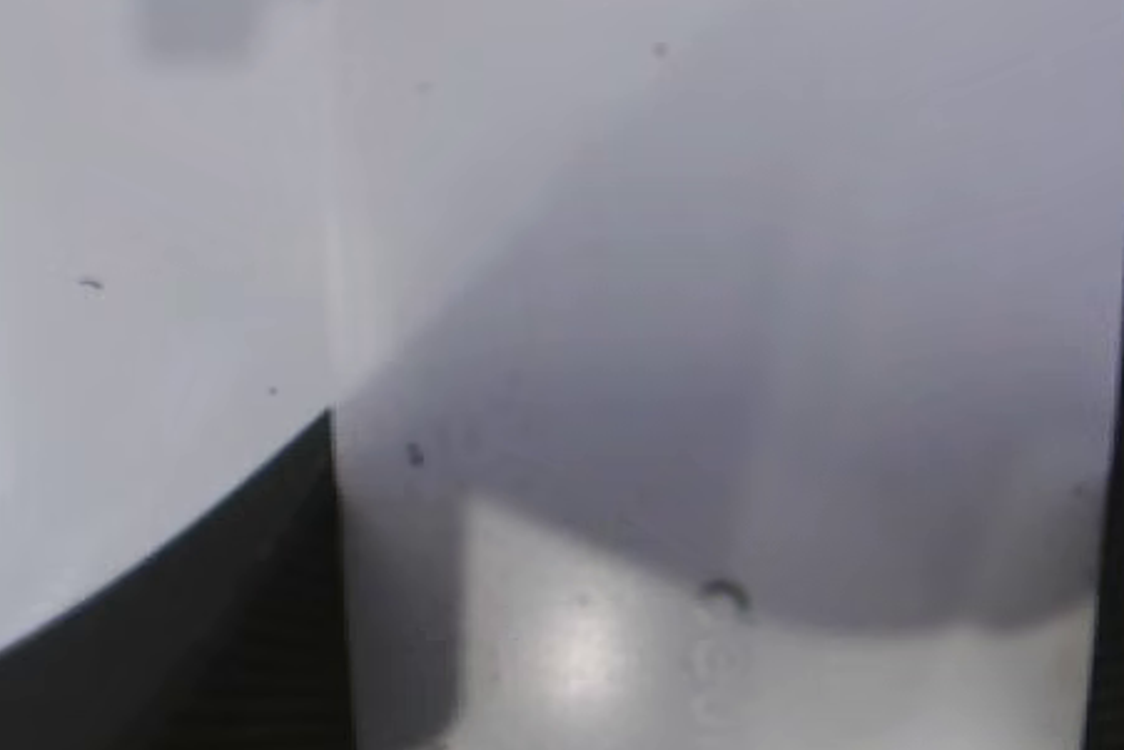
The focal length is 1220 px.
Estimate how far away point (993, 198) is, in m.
0.096
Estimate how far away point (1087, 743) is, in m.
0.103
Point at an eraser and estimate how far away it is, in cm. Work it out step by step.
Pixel: (738, 317)
Endpoints: (335, 337), (1120, 337)
Size in pixels = 1120 - 335 = 785 px
Real size ≈ 6.2 cm
Depth = focal length × real size / size in pixels = 1220 × 6.2 / 785 = 9.6 cm
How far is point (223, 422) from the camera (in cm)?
13.4
